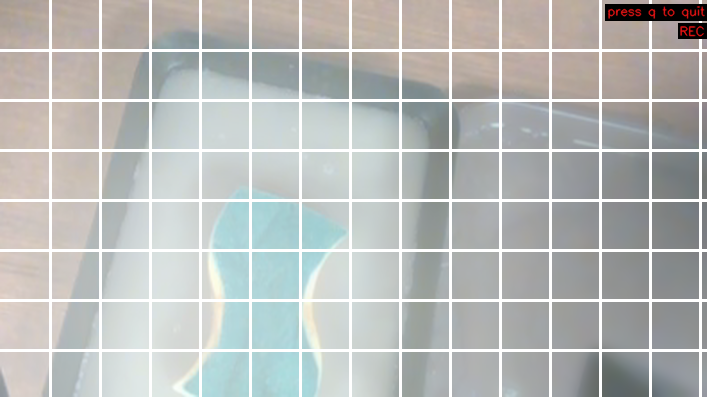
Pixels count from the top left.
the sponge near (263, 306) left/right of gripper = Left.
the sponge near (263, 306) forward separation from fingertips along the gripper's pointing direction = 17 cm.
